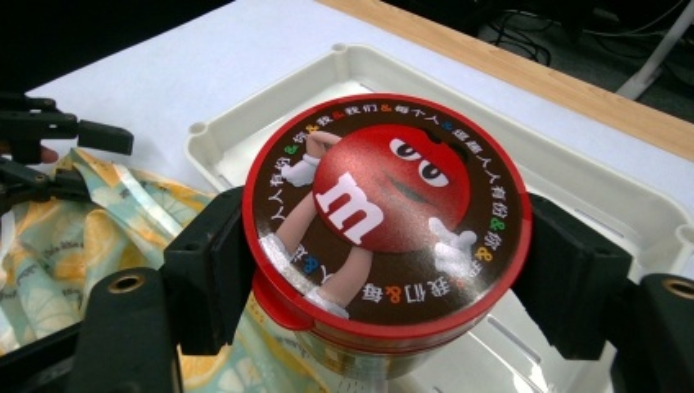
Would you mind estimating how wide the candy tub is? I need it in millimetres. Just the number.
65

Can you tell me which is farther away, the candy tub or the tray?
tray

